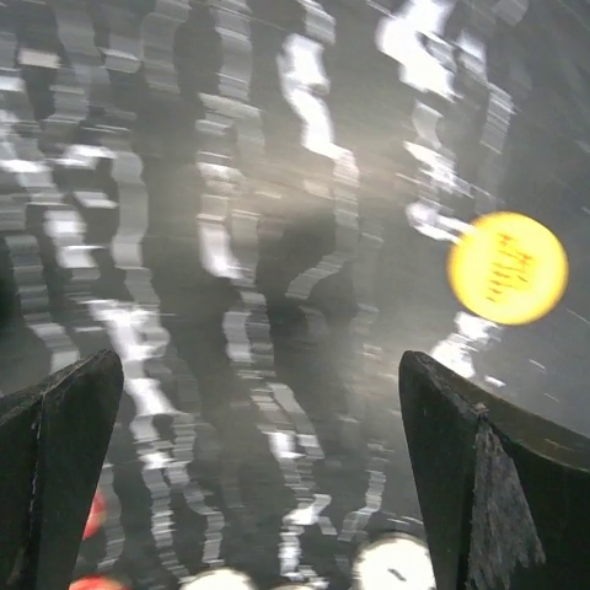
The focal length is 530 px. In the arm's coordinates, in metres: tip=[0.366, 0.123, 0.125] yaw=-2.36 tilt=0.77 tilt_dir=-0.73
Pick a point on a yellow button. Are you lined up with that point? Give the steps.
Yellow button: at (510, 267)
Going straight down, the gripper lands at: (278, 311)
Offset right in the picture ≈ 0.110 m
Offset up in the picture ≈ 0.022 m
Picture right, in the arm's axes = (cos(yaw), sin(yaw)) = (cos(-2.36), sin(-2.36)) = (-0.710, -0.704)
Picture up, in the arm's axes = (-sin(yaw), cos(yaw)) = (0.704, -0.710)
Move = offset right * picture right + offset up * picture up = 0.110 * (-0.710, -0.704) + 0.022 * (0.704, -0.710) = (-0.063, -0.093) m
Goal = tip + move = (0.366, 0.123) + (-0.063, -0.093) = (0.303, 0.030) m
Distance to move = sqrt((-0.063)^2 + (-0.093)^2) = 0.112 m
Lined up (within 0.02 m)? 0.112 >= 0.02, so no
